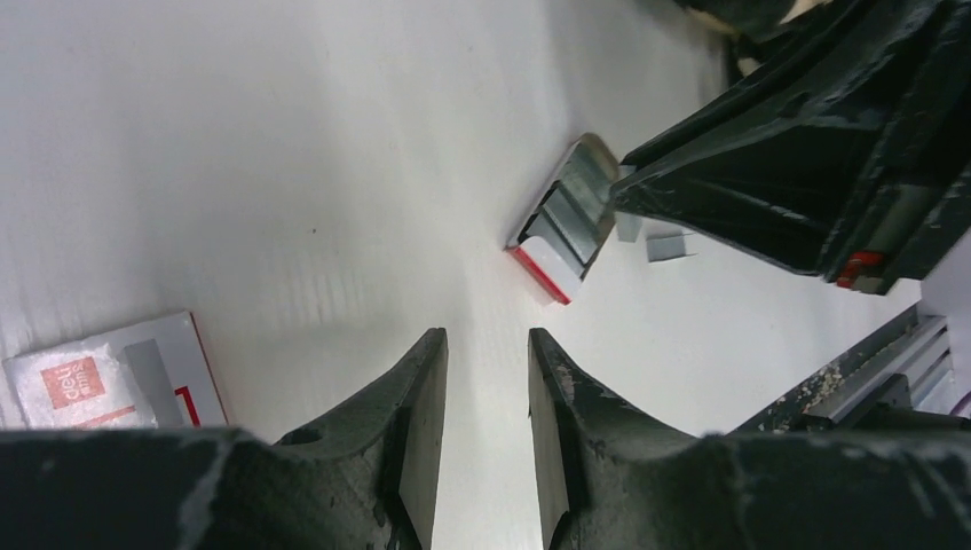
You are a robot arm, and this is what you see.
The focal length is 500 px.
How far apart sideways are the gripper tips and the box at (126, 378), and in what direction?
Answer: 9.2 centimeters left, more or less.
